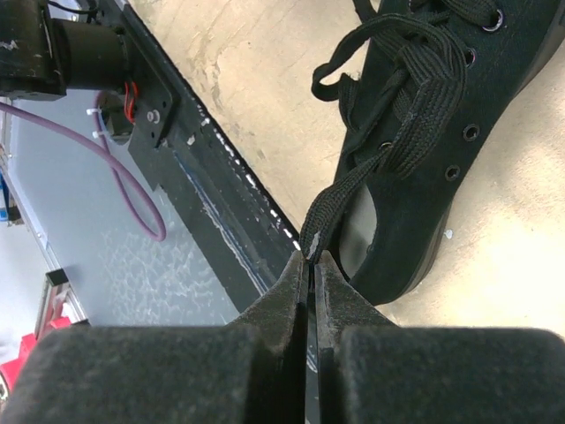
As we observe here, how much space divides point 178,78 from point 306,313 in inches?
13.13

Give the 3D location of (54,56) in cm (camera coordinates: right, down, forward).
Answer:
(-19.6, -13.4, 34.8)

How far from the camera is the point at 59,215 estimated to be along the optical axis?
2.198ft

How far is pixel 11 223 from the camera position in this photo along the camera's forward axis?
1.109m

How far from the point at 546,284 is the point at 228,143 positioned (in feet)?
0.852

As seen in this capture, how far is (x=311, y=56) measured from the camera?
0.263m

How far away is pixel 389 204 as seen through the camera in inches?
6.92

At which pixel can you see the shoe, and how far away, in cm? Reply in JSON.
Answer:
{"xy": [439, 177], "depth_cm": 17.1}

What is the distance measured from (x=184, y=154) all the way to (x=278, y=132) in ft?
0.419

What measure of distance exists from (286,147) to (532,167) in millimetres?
170

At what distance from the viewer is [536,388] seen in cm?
2.9

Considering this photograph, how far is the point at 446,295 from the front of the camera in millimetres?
228

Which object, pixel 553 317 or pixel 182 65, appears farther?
pixel 182 65

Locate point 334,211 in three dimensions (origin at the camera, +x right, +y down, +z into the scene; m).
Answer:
(0.019, 0.000, 0.139)

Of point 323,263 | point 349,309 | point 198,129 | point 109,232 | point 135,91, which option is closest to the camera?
point 349,309

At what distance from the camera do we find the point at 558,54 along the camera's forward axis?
0.166 meters

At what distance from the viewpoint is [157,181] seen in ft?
1.395

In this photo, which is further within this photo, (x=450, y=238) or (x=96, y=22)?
(x=96, y=22)
